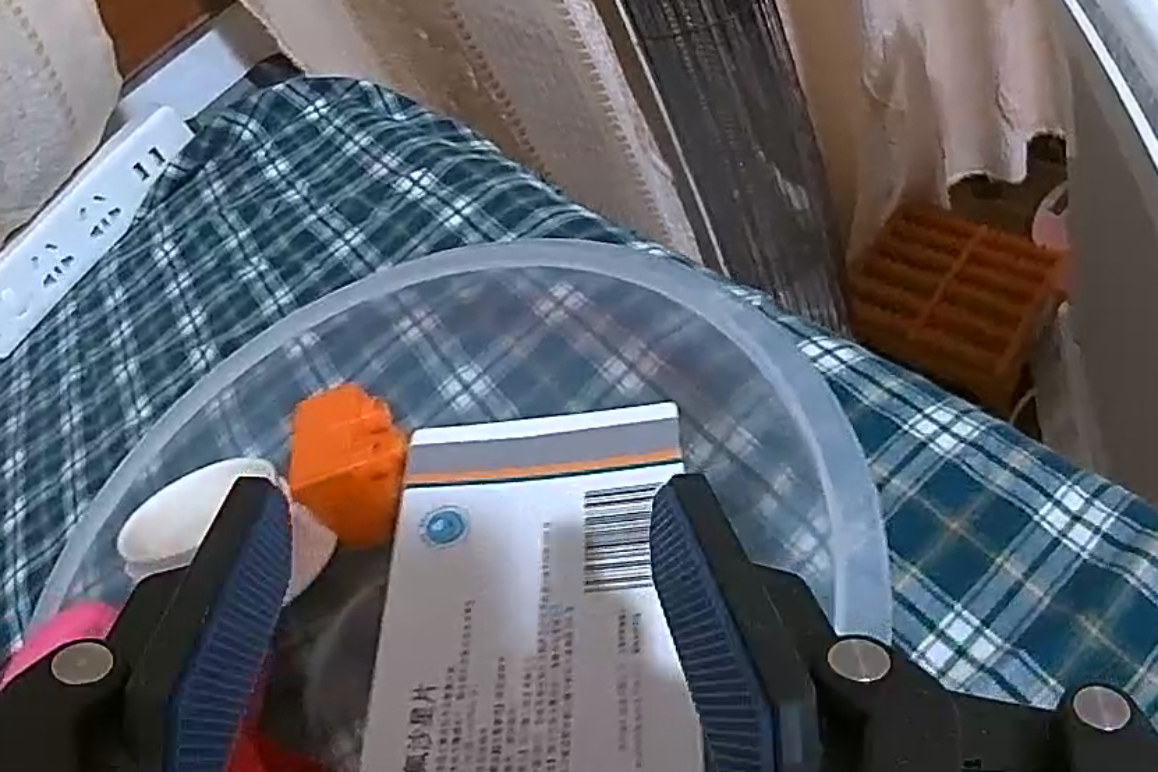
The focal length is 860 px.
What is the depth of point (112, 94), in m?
0.483
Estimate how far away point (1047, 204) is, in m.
1.005
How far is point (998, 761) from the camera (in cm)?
6.5
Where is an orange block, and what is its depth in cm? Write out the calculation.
Pixel: (350, 457)
Endpoints: (340, 541), (354, 386)
Size in the image = sqrt((354 - 340)^2 + (541 - 386)^2) = 156 px
Actual size: about 4.2 cm
Depth = focal length * actual size / size in the image = 860 * 4.2 / 156 = 23.2 cm
